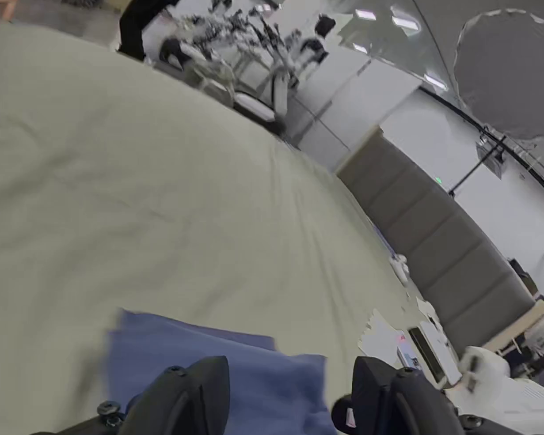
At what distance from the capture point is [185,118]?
589mm

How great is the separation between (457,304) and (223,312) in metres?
0.880

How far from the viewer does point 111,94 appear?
0.434 metres

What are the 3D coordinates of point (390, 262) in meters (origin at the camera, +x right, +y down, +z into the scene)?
(0.426, 0.154, 0.825)

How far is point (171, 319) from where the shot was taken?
0.202 m

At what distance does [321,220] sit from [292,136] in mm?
3349

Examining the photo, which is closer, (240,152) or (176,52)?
(240,152)

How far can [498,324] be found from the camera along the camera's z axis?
565 mm

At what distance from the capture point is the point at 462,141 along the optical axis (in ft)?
19.281

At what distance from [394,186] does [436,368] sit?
821mm

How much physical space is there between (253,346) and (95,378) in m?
0.154

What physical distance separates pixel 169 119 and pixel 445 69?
9.577 metres

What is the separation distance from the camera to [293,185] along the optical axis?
72.5 cm

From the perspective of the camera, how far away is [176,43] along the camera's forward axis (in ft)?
9.306

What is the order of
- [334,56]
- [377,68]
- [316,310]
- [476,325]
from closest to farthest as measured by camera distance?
[316,310], [476,325], [377,68], [334,56]

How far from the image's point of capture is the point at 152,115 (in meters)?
0.478

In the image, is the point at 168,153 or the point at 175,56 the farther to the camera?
the point at 175,56

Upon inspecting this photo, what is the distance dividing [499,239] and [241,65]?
6.998 m

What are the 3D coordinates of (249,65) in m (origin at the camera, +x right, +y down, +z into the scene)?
(-0.412, -2.565, 3.765)

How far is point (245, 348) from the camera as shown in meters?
0.216

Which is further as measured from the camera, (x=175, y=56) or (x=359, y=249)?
(x=175, y=56)

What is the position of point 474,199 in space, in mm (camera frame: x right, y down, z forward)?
(5415, -682, 5325)

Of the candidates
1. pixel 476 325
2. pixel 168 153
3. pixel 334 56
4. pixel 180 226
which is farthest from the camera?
pixel 334 56
